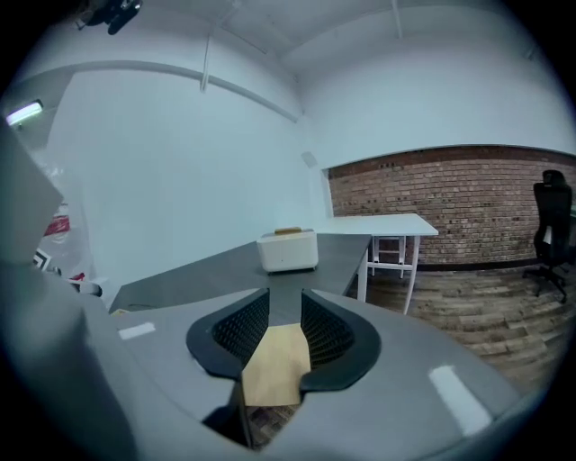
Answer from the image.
how big is the white toaster lengthwise
Reply in plain English. -> Roughly 19.3 centimetres at its longest.
Estimate depth: the white toaster. Reply in plain English. -> Somewhere near 44.0 centimetres.
How wide is the white toaster from the gripper's point of view? Reply in plain English. -> Probably around 12.7 centimetres.
